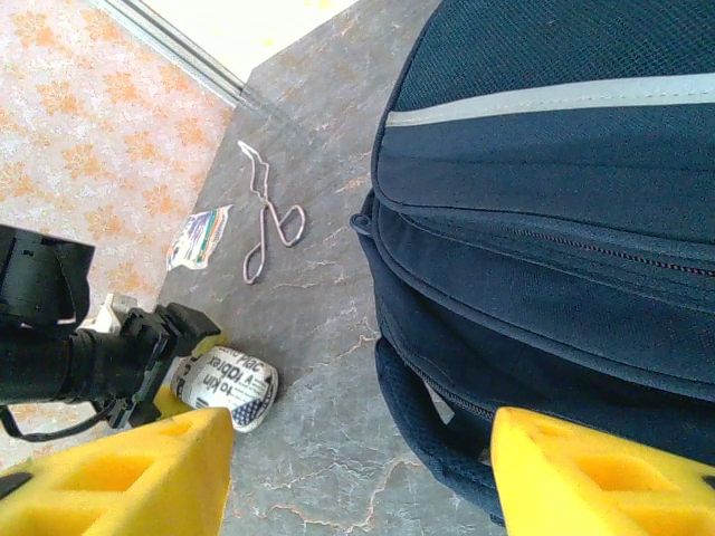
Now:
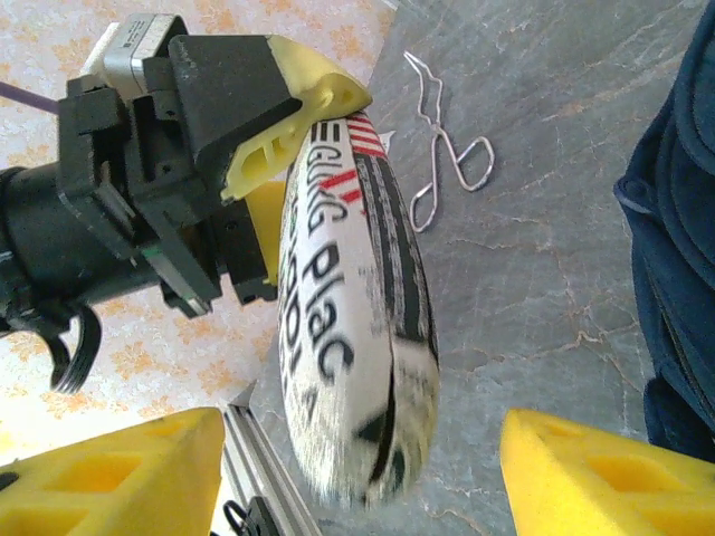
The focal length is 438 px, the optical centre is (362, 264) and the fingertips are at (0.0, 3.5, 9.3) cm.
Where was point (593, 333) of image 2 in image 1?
[368, 334]
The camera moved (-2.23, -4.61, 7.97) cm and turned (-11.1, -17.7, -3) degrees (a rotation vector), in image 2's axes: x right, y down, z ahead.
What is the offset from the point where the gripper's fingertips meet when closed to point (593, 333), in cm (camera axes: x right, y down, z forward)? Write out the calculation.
Match in image 1: (368, 334)
Lens distortion: small
Without the rotation = (368, 334) rotated by (11.1, 17.7, 3) degrees = (506, 253)
Disparity in x = 506 − 593 = -87 px
Pixels from centre = 506 − 362 = 144 px
Depth = (focal length × move right − pixels from centre × move ahead) / disparity = (438 × (-2.23) − 144 × 7.97) / (-87) = (-976.74 − 1147.68) / (-87) = -2124.42 / (-87) = 24.4 cm
Right of the camera ≈ 13.0 cm
Down from the camera ≈ 3.9 cm
From the fingertips = (right, down, depth) − fingertips = (13.0, 3.9, 24.4) − (0.0, 3.5, 9.3) = (13.0, 0.4, 15.1) cm
If I closed now, would that point be between the fingertips? no
